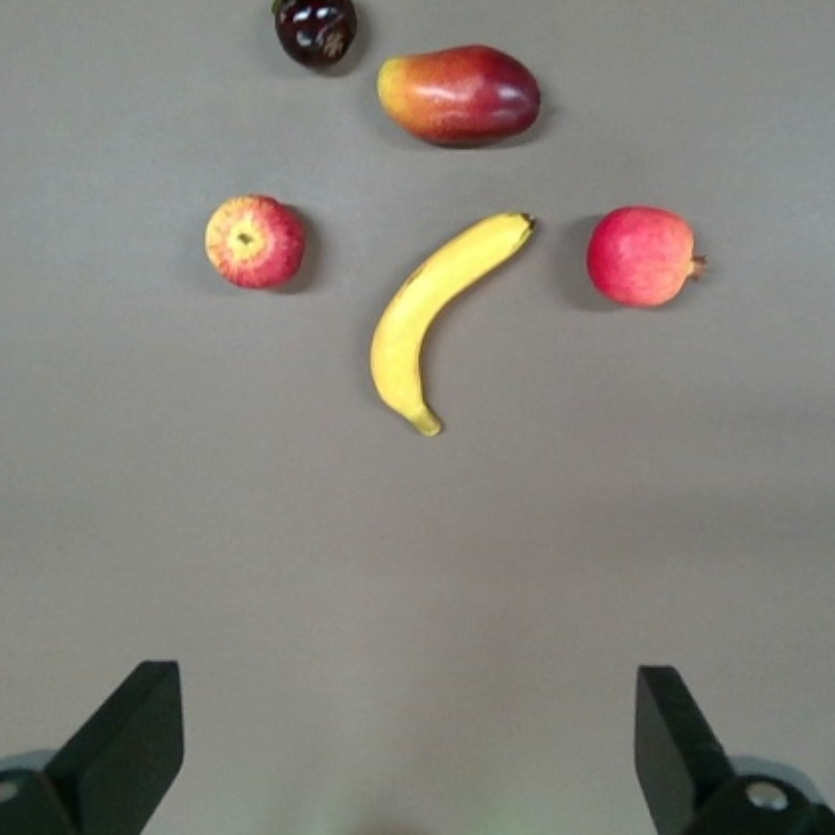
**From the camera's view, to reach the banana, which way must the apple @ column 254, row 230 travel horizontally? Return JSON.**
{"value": "right"}

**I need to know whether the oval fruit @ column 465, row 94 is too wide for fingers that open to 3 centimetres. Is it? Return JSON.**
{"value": true}

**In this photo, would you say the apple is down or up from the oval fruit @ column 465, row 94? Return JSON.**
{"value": "down"}

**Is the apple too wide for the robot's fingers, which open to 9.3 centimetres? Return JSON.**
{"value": false}

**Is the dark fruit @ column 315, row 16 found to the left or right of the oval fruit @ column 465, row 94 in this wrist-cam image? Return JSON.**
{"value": "left"}

